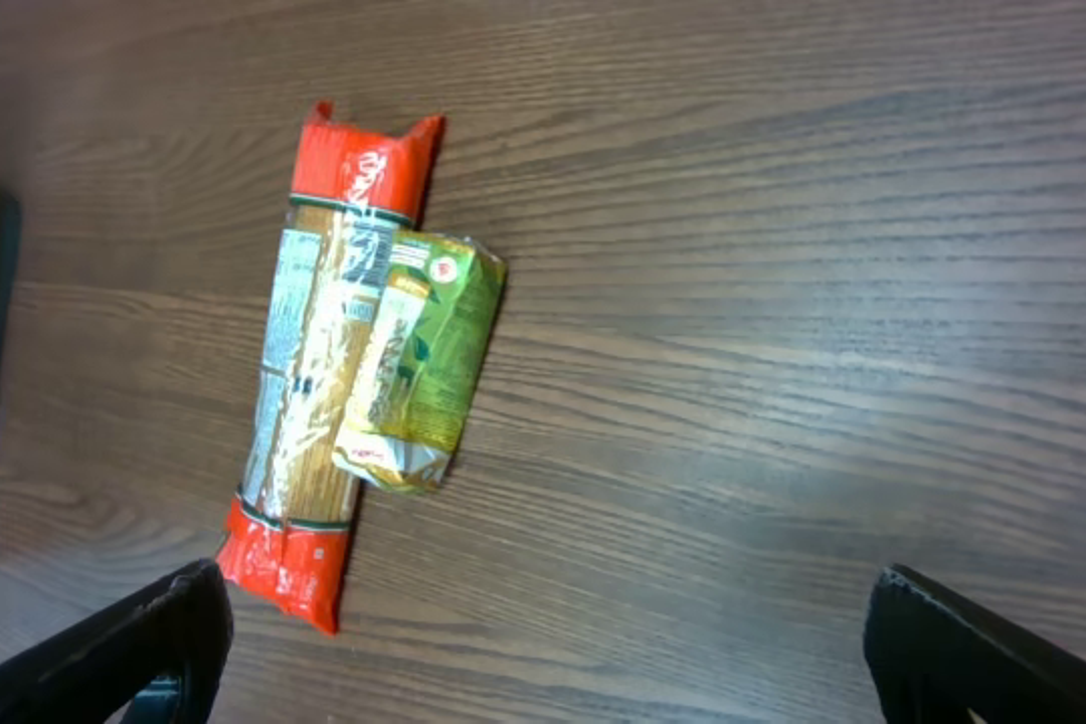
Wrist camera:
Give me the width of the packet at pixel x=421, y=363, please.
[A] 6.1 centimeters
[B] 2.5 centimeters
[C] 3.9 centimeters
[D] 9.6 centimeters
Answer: A
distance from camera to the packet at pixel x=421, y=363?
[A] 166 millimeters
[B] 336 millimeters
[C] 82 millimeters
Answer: B
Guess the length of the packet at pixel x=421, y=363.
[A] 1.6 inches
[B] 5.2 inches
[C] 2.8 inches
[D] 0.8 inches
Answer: B
